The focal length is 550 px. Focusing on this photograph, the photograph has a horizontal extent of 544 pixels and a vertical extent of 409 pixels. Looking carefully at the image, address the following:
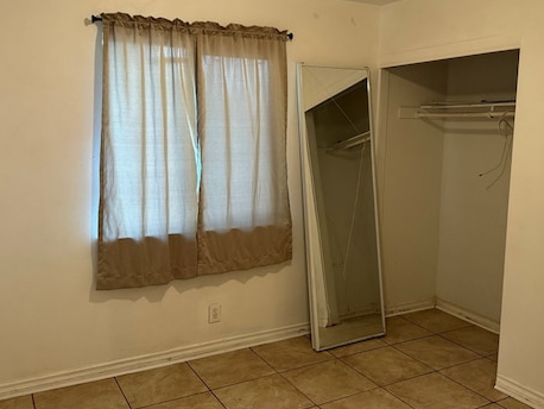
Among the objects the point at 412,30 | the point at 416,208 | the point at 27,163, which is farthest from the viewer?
the point at 416,208

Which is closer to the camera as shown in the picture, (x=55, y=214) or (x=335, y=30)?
(x=55, y=214)

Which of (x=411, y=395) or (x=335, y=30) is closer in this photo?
(x=411, y=395)

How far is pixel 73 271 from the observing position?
3052 millimetres

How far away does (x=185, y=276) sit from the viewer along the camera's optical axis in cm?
328

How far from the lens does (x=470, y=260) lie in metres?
4.11

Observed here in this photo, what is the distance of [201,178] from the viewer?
3.24 meters

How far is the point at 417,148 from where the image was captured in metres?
4.12

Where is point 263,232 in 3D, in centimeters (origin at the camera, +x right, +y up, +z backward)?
(-5, -18, -348)

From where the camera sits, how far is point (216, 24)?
320 cm

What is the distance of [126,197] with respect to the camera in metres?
3.05

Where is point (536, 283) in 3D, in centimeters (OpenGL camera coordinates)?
(138, -41, -279)

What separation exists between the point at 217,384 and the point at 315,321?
790 mm

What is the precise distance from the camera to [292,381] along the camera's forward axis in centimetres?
316

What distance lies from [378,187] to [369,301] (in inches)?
32.3

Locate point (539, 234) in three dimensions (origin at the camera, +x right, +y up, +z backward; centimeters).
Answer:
(138, -16, -275)

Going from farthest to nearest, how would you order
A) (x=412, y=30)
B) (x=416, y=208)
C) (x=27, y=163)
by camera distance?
(x=416, y=208), (x=412, y=30), (x=27, y=163)

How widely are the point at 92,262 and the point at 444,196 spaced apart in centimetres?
269

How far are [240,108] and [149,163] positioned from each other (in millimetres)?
643

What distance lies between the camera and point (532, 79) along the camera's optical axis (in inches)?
107

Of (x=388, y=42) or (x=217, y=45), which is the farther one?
(x=388, y=42)

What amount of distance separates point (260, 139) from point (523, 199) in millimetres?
1553

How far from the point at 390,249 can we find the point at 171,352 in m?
1.77
